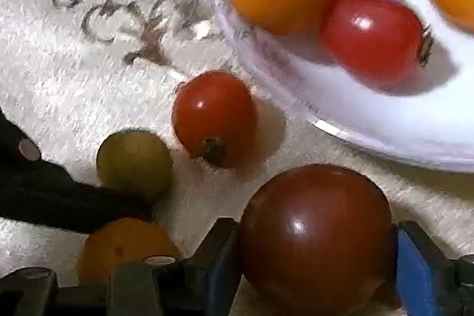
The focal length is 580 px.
What's the minimum gripper opening that fits around the dark red tomato seen at <373, 35>?
1.3 in

